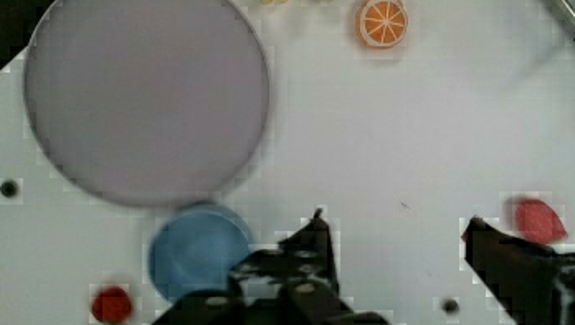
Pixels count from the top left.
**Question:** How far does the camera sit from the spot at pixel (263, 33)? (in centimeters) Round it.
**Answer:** Approx. 55 centimeters

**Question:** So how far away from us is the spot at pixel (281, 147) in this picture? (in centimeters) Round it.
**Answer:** Approx. 55 centimeters

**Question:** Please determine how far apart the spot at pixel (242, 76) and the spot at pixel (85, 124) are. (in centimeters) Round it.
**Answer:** Approx. 17 centimeters

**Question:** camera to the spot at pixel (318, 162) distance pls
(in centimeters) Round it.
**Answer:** Approx. 55 centimeters

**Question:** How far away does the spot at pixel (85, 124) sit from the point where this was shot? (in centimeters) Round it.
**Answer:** Approx. 53 centimeters

